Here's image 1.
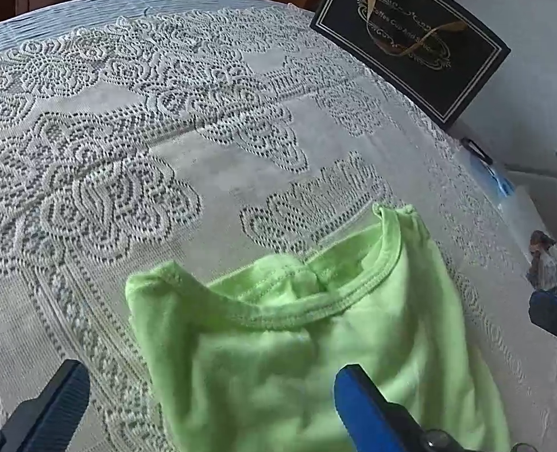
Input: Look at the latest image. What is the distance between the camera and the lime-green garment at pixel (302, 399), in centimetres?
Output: 15.1
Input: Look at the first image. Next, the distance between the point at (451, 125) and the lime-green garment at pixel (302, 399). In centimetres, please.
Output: 48.6
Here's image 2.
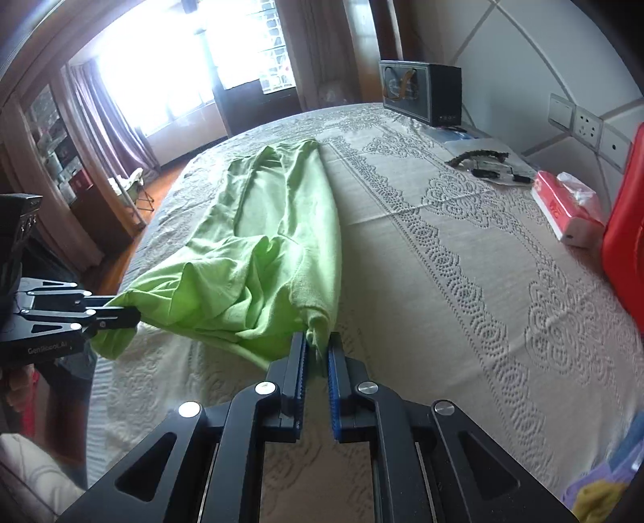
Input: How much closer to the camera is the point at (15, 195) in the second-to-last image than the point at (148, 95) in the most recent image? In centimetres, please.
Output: 247.1
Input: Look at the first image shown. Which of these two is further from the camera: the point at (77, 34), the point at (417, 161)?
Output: point at (417, 161)
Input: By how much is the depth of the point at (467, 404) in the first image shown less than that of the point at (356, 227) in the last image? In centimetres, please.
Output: 10.5
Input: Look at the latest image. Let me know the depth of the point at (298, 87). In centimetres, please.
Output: 141.0
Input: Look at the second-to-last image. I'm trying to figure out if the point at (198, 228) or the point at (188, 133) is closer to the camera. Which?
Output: point at (198, 228)
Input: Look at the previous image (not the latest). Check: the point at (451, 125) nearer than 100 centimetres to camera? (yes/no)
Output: Yes
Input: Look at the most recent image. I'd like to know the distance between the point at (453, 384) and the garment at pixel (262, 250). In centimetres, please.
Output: 19.1
